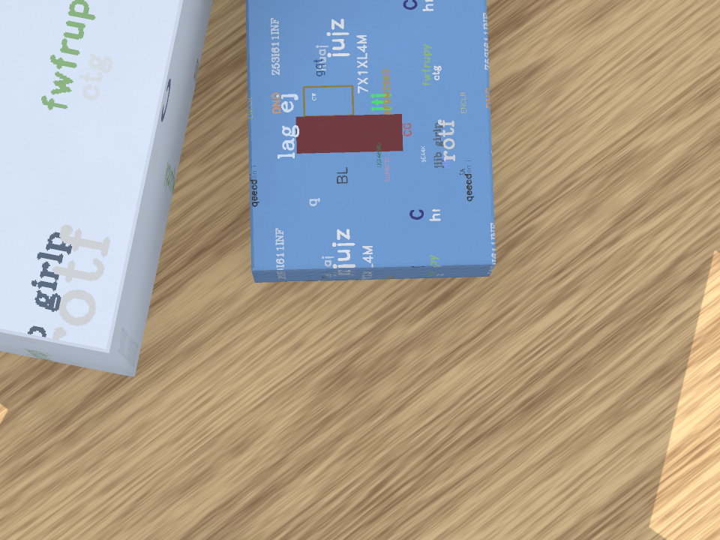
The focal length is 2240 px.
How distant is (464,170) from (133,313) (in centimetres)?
9.7

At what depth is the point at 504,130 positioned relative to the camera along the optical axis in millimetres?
631

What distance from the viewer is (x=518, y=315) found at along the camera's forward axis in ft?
2.047

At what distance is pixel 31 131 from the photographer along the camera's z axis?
0.557 meters

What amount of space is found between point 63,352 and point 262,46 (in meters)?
0.099

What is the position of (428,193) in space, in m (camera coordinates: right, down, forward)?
(0.018, -0.020, 0.601)

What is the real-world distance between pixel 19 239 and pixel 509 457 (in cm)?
15.3

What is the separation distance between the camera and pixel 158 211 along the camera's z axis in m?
0.600

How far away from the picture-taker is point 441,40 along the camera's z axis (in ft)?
1.989

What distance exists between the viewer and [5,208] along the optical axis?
55.4 cm

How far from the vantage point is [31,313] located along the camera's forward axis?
55.1 centimetres

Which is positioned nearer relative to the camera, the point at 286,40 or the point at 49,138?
the point at 49,138

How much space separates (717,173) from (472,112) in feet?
0.251

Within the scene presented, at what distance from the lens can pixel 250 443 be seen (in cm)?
61.8

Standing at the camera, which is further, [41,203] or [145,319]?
[145,319]

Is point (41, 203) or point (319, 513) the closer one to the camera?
point (41, 203)

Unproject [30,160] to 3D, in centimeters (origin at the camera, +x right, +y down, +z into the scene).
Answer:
(-8.2, -2.7, 55.6)

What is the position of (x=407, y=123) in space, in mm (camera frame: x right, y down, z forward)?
(13, -39, 603)

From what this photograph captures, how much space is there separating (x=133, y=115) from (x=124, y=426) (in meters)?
0.102

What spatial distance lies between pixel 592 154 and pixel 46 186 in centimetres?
16.2

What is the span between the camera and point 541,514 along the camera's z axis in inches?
24.28
